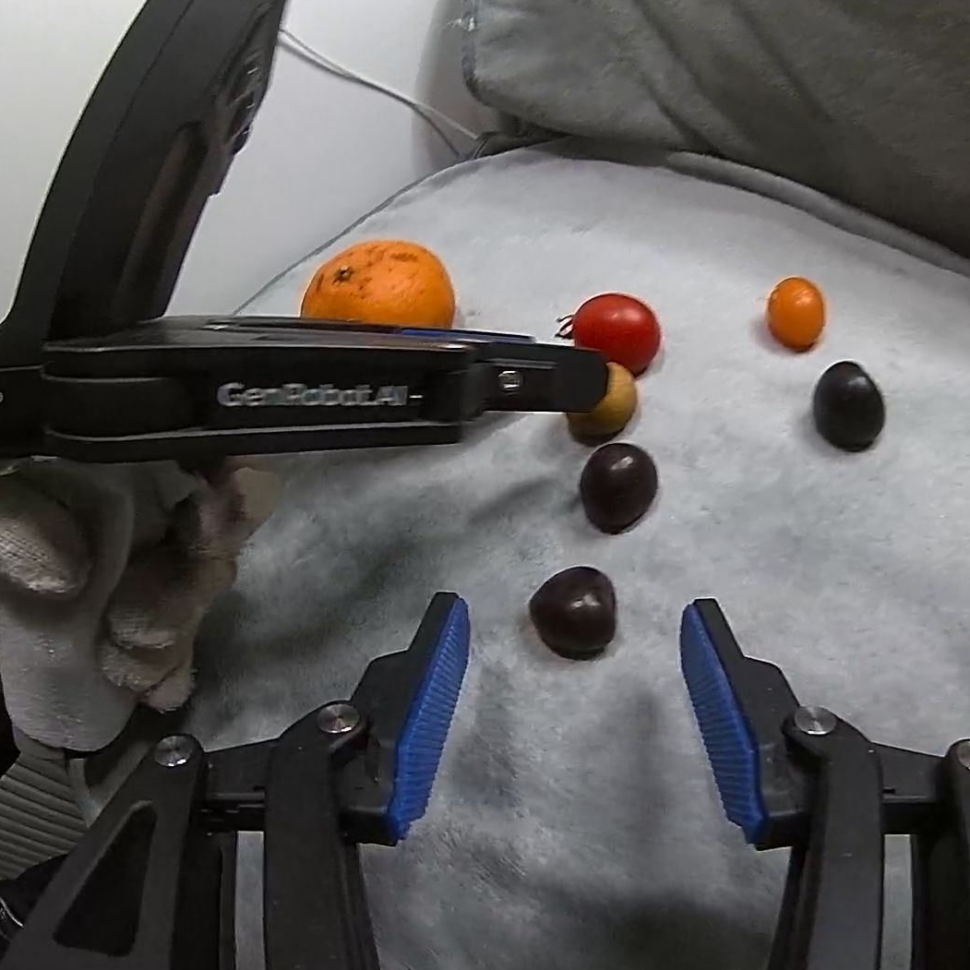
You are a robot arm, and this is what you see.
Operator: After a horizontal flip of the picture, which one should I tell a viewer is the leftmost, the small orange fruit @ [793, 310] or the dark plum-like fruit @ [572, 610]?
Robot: the small orange fruit
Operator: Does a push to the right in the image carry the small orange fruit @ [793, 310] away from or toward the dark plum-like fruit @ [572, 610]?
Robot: away from
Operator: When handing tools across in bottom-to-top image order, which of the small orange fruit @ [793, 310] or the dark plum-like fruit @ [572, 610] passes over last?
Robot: the small orange fruit
